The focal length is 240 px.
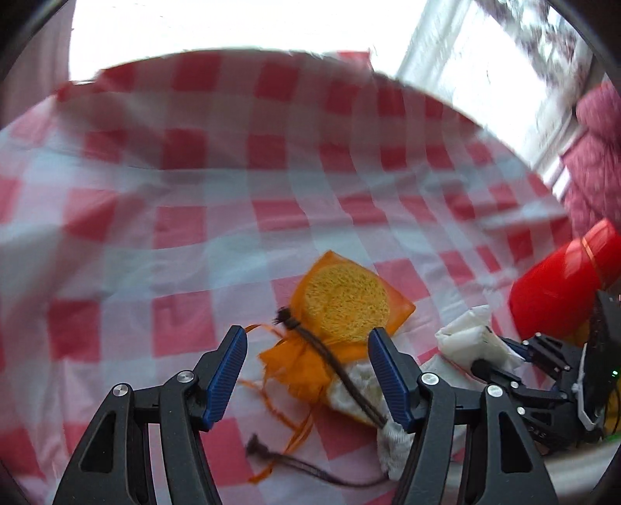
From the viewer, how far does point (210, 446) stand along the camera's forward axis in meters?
0.124

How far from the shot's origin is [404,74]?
0.331 metres

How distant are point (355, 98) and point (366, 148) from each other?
0.087 meters

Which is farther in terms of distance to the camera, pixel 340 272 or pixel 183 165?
pixel 183 165

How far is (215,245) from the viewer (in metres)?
0.219

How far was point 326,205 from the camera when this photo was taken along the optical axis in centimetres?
28.5

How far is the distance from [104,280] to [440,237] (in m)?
0.406

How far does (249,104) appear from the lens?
9.82 inches

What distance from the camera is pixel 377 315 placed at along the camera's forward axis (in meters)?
0.188

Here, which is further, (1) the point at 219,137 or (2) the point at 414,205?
(2) the point at 414,205

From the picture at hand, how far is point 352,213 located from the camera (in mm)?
286

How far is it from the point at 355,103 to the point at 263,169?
178 mm

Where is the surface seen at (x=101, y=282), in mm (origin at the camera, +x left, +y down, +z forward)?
(183, 13, 156)

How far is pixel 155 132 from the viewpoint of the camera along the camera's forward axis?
0.208m

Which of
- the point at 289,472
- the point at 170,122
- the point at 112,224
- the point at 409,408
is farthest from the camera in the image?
the point at 170,122

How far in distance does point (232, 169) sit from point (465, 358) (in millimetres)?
324

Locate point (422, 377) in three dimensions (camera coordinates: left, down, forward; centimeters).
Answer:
(-4.1, 3.9, 7.1)
